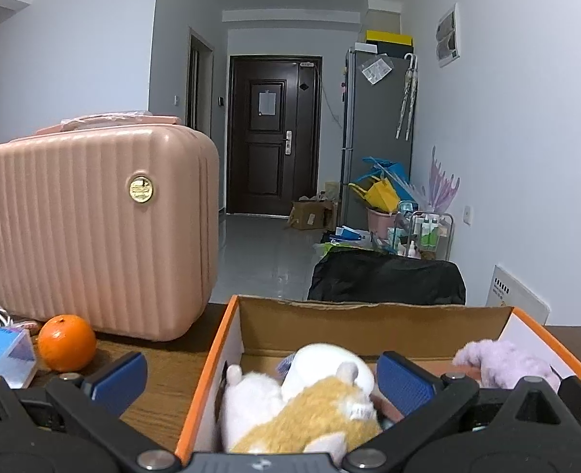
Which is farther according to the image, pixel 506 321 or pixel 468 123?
pixel 468 123

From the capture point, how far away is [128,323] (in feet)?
1.164

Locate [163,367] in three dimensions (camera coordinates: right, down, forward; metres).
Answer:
(-0.129, 0.133, 0.337)

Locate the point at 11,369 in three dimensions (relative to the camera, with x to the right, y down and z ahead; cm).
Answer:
(-25.0, 11.5, 23.6)

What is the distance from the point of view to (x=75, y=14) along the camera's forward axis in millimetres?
2150

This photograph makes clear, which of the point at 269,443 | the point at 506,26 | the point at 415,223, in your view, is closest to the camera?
the point at 269,443

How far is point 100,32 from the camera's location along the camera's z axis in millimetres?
2196

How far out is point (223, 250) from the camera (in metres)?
3.261

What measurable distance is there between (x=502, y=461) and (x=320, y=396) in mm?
130

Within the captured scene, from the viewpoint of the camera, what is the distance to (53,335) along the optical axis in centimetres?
28.7

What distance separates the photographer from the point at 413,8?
2490 mm

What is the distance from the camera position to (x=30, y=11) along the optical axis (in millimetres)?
2125

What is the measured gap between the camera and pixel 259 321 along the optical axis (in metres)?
0.363

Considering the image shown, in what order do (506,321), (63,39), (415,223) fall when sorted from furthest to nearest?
(63,39), (415,223), (506,321)

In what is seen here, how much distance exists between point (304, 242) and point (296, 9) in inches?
112.36

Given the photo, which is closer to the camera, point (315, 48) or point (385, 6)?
point (385, 6)

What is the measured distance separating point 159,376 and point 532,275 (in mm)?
1208

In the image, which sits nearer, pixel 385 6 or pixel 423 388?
pixel 423 388

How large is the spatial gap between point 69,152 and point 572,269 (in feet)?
3.887

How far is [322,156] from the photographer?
14.956 feet

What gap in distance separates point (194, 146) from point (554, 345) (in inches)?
16.31

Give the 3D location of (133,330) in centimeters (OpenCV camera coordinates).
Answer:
(-17.0, 10.0, 35.6)

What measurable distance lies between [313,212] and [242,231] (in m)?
0.843
